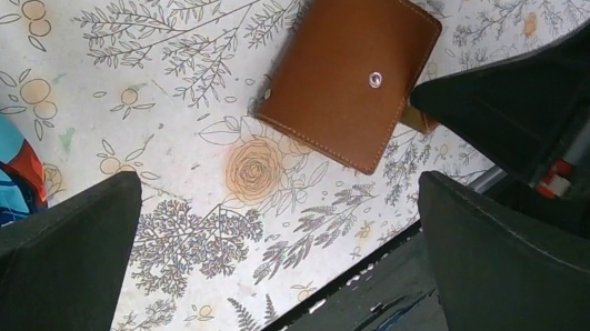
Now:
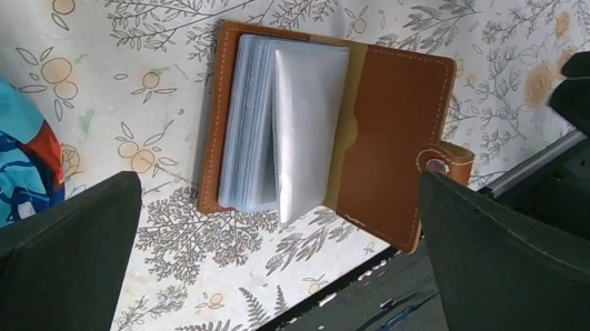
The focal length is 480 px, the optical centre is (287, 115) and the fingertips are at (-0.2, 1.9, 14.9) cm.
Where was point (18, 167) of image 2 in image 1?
[0, 186]
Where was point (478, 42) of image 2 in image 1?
[449, 46]
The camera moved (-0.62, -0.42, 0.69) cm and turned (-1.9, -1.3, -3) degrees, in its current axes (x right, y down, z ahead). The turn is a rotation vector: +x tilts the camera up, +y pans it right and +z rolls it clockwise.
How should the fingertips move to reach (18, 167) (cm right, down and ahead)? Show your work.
In image 1: (0, 186)
Lens distortion: small, but the point shifts too little to triangulate reliably
Estimated depth ≈ 19.3 cm
Right of the camera ≈ -11.0 cm
Down from the camera ≈ 2.1 cm
From the fingertips = (right, down, depth) − fingertips = (-11.0, 2.1, 19.3) − (-0.2, 1.9, 14.9) = (-10.8, 0.2, 4.4) cm
Would the fingertips close on that exact spot? no
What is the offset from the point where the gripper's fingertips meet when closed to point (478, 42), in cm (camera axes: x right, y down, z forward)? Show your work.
In image 1: (449, 46)
Lens distortion: small
Corrected for the turn = (449, 46) rotated by (1.9, 1.3, 3) degrees = (466, 38)
Shift in x = 466 − 478 = -12 px
Pixels from centre = 466 − 287 = 179 px
Depth = (focal length × move right − pixels from centre × move ahead) ÷ shift = (480 × (-0.62) − 179 × 0.69) ÷ (-12) = (-297.6 − 123.51) ÷ (-12) = -421.11 ÷ (-12) = 35.1 cm
Right of the camera = (x − centre x) × depth ÷ focal length = (478 − 287) × 35.1 ÷ 480 = 14.0 cm
Down from the camera = (y − centre y) × depth ÷ focal length = (42 − 115) × 35.1 ÷ 480 = -5.3 cm
From the fingertips = (right, down, depth) − fingertips = (14.0, -5.3, 35.1) − (-0.2, 1.9, 14.9) = (14.2, -7.2, 20.2) cm
Would the fingertips close on that exact spot? no
